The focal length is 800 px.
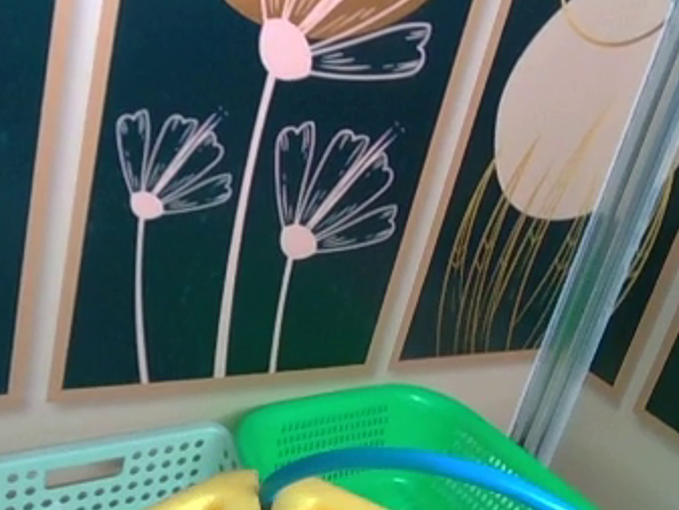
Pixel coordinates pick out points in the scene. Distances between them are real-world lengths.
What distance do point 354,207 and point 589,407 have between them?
420mm

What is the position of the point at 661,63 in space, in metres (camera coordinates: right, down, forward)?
(0.326, -0.195, 0.840)

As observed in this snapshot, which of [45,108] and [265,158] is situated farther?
[265,158]

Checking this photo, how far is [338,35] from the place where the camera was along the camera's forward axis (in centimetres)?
63.0

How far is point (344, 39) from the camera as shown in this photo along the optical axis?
635mm

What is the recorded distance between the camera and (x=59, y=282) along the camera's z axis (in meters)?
0.593

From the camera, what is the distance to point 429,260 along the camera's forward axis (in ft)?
2.616

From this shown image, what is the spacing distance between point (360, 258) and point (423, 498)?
25.5cm

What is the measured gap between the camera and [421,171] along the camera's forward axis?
0.740 meters

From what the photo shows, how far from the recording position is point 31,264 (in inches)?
22.62

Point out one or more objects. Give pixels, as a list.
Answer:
- blue cable [522,486]

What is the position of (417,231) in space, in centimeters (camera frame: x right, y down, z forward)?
(7.2, -2.3, 77.2)

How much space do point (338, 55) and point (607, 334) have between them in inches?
19.23

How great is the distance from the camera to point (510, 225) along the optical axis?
2.756 ft

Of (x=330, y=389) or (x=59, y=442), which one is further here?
(x=330, y=389)

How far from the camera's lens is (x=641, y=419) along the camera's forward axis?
901mm

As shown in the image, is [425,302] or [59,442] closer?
[59,442]

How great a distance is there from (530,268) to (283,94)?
385mm
